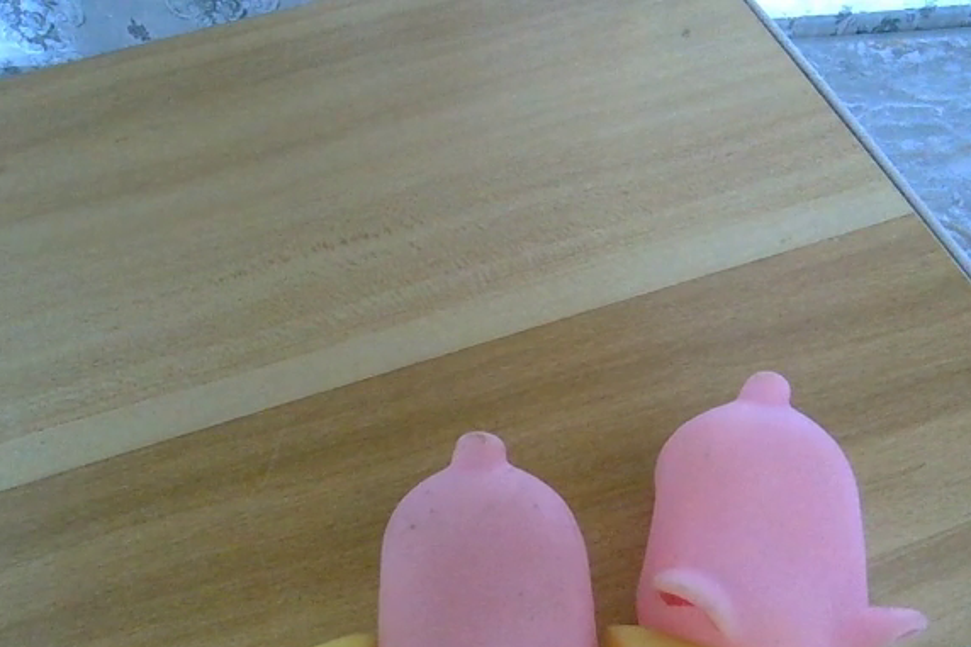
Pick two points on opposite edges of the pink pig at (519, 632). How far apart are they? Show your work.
True size ~ 3.0 cm
Edges: (378, 612), (598, 644)
Apparent size = sqrt((598 - 378)**2 + (644 - 612)**2) = 222 px
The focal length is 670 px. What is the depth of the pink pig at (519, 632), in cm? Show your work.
Distance = focal length * true size / apparent size = 670 * 3.0 / 222 = 9.1 cm
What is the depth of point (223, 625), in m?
0.110
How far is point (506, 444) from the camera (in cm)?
12.2
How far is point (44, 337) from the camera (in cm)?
13.6
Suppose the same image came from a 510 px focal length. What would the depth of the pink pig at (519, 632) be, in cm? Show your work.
Distance = focal length * true size / apparent size = 510 * 3.0 / 222 = 6.9 cm
